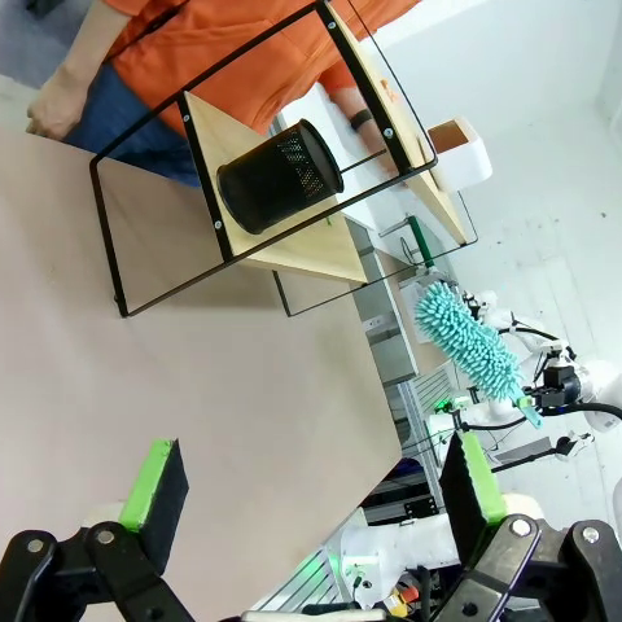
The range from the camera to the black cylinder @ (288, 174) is 400 mm.
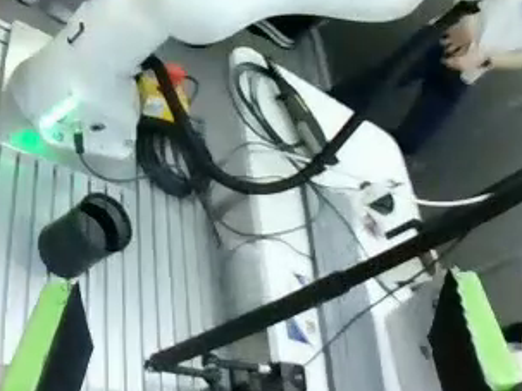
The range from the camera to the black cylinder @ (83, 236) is 636 mm.
